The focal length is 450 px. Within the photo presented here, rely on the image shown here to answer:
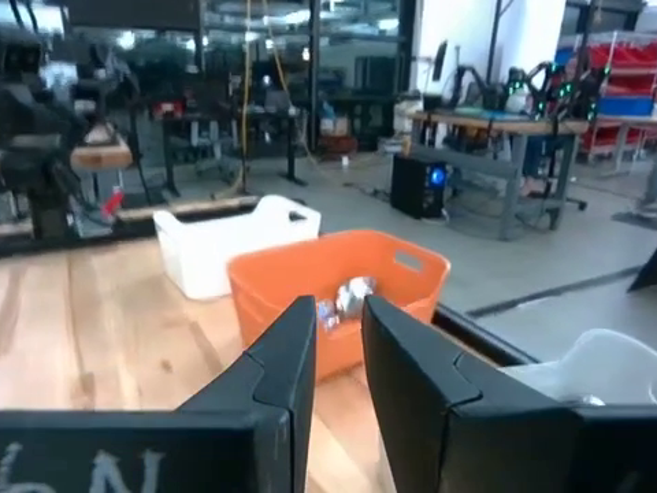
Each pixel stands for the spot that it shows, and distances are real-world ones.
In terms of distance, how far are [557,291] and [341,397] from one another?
8.207 feet

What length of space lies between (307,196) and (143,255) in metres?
3.616

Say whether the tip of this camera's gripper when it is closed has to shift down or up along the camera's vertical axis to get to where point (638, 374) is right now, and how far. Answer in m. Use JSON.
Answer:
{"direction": "down", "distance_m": 0.069}

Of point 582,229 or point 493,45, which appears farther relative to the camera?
point 493,45

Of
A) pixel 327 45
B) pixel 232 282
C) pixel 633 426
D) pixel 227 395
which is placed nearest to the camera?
pixel 633 426

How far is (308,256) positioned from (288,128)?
4407 millimetres

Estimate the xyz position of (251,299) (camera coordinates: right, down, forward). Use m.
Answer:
(-0.067, 0.045, 0.380)

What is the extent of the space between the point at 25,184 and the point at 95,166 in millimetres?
1154

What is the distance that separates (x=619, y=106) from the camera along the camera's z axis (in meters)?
4.982

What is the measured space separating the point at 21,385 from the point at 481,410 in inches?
16.84

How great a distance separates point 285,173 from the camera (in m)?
4.942

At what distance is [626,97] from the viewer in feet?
16.316

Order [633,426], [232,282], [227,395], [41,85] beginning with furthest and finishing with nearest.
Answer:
[41,85] > [232,282] > [227,395] > [633,426]

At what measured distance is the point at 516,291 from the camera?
2510 mm

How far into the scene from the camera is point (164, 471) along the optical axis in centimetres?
3.3

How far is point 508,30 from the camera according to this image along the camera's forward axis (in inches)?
155.97

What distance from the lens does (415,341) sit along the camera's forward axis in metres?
0.080

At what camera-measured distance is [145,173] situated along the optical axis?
13.583 feet

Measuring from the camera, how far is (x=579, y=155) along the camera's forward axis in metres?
5.271

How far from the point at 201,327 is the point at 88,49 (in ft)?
1.783

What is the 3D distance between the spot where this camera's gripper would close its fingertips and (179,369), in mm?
334

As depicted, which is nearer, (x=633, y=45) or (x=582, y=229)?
(x=582, y=229)

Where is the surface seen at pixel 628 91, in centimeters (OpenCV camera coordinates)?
(335.4, -173.8, 508.9)

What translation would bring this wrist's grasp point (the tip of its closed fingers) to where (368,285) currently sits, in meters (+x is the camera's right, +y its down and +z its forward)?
(0.041, 0.027, 0.411)

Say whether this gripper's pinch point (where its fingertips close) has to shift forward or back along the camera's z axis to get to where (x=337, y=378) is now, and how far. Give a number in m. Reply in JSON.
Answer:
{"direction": "forward", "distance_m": 0.286}

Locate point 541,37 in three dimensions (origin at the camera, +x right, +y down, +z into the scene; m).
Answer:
(1.935, -1.903, 4.109)

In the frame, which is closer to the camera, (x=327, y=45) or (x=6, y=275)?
(x=6, y=275)
